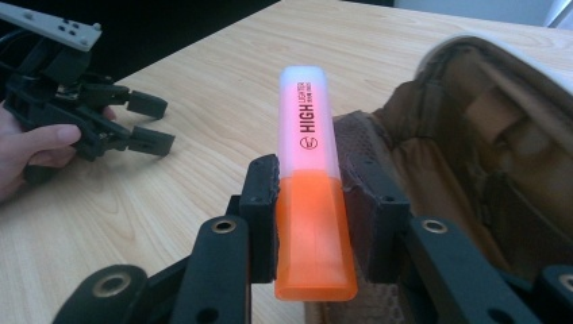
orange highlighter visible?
yes
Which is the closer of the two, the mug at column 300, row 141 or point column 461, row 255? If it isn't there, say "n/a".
n/a
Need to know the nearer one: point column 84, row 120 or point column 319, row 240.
point column 319, row 240
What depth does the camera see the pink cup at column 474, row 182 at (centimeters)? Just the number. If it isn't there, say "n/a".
n/a
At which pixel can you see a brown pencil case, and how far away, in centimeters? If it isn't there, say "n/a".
column 472, row 168, 18.5 cm
